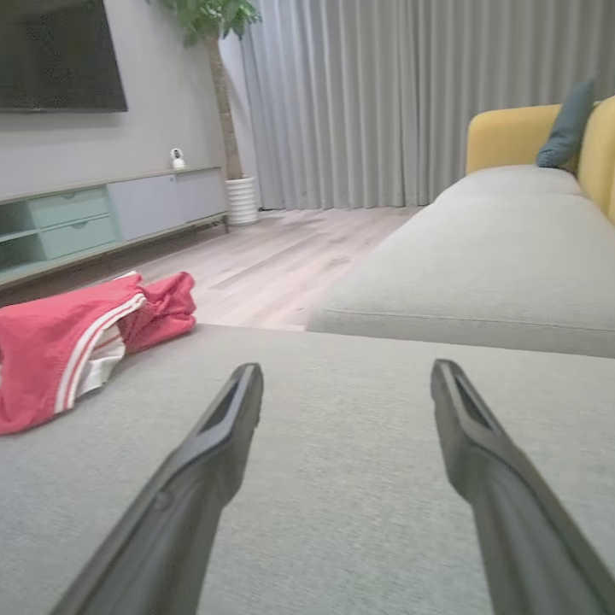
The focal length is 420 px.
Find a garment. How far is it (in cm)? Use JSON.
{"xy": [57, 338], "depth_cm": 39.6}
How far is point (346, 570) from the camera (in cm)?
20.8
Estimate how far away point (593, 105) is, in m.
1.931
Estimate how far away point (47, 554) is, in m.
0.240
